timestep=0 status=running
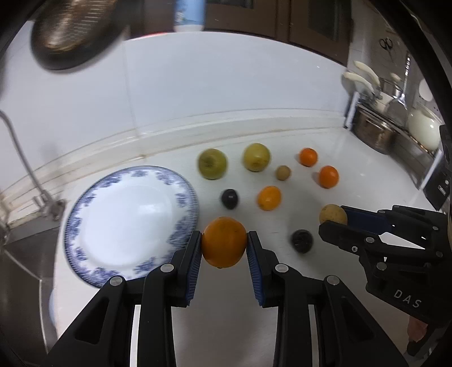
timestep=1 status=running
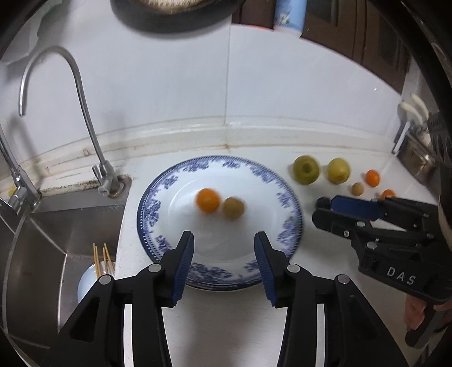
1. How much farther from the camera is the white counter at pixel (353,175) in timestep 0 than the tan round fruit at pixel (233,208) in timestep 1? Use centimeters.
11.0 cm
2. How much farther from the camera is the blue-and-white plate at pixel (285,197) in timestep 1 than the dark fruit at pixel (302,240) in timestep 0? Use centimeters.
5.7 cm
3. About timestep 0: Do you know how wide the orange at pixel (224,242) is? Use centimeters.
2.9 cm
